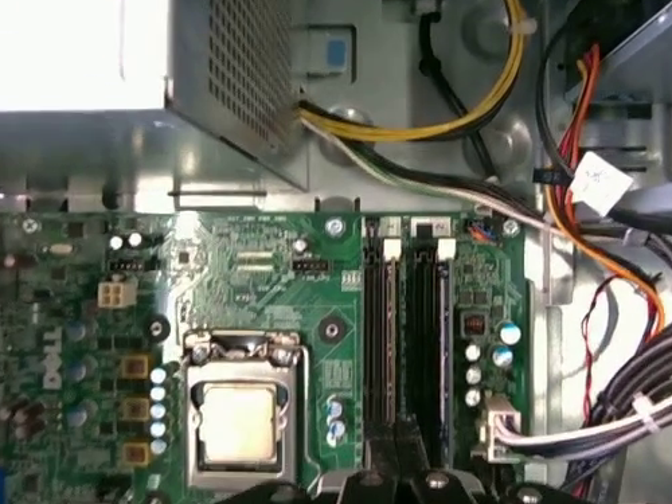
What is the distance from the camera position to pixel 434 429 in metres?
0.209

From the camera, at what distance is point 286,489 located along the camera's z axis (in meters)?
0.106

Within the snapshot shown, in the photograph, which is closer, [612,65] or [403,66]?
[612,65]

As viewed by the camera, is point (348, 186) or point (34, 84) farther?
point (348, 186)

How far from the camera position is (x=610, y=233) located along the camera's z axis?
7.61 inches

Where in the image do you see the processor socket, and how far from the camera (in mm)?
(239, 424), 222 mm

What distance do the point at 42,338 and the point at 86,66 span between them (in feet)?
0.610

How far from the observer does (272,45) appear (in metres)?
0.161

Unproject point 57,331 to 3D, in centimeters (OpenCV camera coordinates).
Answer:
(-12.0, 3.4, 23.5)

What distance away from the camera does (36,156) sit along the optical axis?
135mm

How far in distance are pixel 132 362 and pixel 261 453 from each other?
6.5cm

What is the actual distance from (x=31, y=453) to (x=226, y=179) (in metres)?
0.154

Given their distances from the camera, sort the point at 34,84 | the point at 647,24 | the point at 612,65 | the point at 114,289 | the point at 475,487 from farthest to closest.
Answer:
the point at 114,289 > the point at 612,65 > the point at 647,24 > the point at 475,487 > the point at 34,84

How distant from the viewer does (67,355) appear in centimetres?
23.5

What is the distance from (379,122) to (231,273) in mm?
91

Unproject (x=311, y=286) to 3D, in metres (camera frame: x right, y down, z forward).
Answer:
(-0.010, 0.014, 0.225)

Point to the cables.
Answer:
(567, 195)

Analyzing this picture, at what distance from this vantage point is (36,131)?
0.339 feet

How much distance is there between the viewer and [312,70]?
0.234 metres
